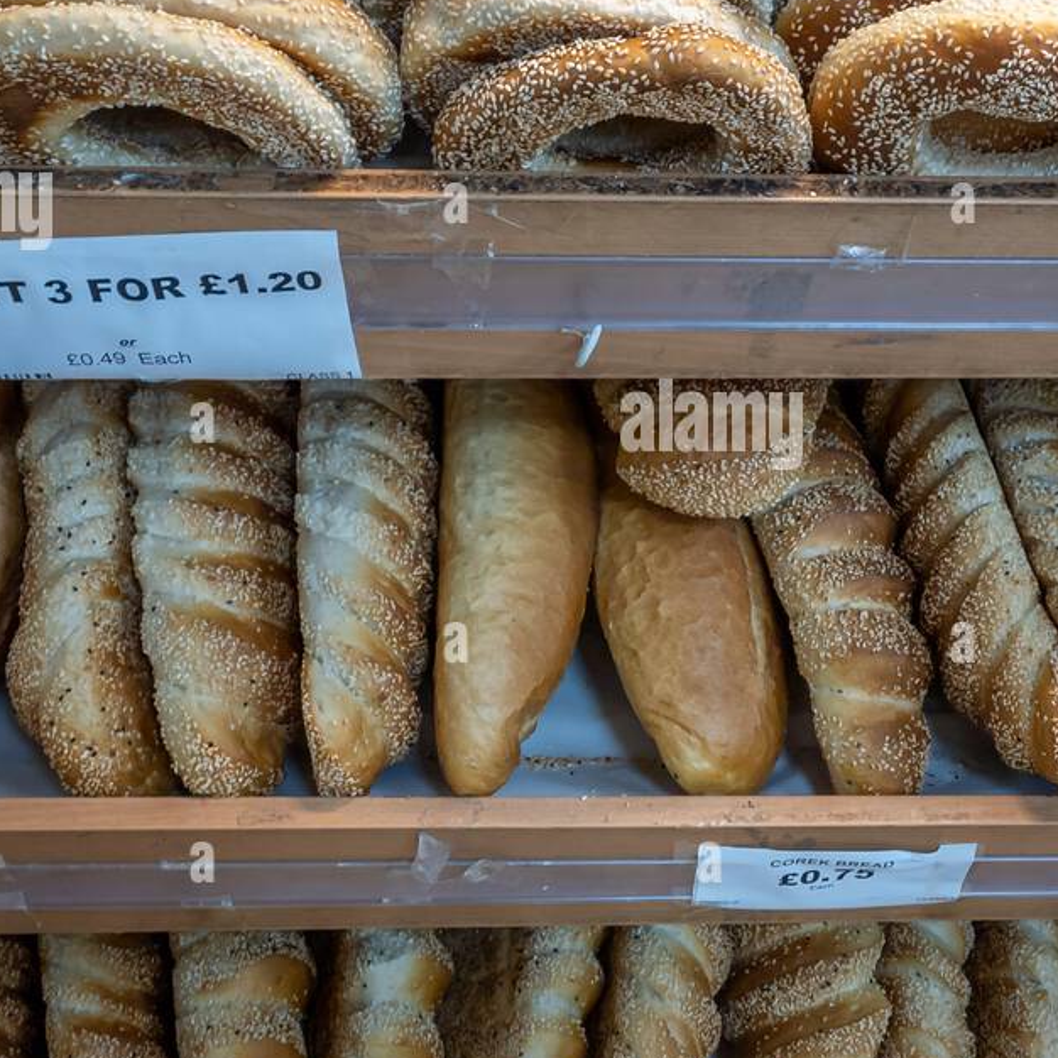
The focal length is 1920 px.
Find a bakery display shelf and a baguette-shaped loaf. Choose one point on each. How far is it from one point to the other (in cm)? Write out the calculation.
Bakery display shelf: at (617, 834), depth ~ 72.7 cm
Baguette-shaped loaf: at (506, 570), depth ~ 74.7 cm
Offset across the image ~ 10.9 cm
Depth offset = 74.7 - 72.7 = 2.0 cm
Distance = sqrt(offset across the image**2 + depth offset**2) = sqrt(10.9**2 + 2.0**2) = 11.1 cm
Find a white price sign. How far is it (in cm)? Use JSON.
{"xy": [119, 305], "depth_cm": 60.8}
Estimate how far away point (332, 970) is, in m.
0.849
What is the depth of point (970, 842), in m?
0.748
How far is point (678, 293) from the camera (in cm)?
61.5
